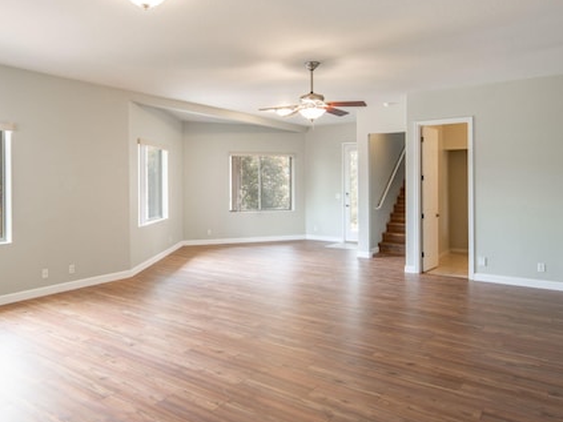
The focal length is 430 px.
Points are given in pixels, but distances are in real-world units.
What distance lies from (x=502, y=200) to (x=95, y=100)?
19.1ft

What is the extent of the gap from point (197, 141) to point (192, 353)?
21.4ft

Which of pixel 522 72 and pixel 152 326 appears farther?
pixel 522 72

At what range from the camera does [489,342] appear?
4130mm

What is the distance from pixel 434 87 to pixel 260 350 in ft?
15.4

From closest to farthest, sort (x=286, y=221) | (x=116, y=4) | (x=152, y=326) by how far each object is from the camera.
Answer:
1. (x=116, y=4)
2. (x=152, y=326)
3. (x=286, y=221)

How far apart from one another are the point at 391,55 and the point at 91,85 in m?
3.93

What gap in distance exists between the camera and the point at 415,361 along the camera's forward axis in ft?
11.9

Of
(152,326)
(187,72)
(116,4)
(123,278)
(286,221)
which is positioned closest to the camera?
(116,4)

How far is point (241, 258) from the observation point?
809 cm

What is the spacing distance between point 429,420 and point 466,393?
52cm

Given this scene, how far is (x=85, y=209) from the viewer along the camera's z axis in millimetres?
5645

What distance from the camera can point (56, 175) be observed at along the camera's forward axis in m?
5.26

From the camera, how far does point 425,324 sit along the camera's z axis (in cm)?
459

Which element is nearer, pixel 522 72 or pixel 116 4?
pixel 116 4

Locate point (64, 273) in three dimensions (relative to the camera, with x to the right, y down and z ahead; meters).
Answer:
(-2.88, 0.83, 5.46)

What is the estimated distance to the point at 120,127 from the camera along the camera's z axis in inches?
238

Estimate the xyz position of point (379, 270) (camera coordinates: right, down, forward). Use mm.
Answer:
(1542, 944, 7212)

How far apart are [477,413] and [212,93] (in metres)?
5.30

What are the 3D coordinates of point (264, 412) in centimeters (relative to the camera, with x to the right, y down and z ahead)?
(-12, 124, 276)

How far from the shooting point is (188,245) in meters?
9.45

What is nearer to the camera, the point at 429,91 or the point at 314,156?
the point at 429,91

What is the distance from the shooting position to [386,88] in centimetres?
644
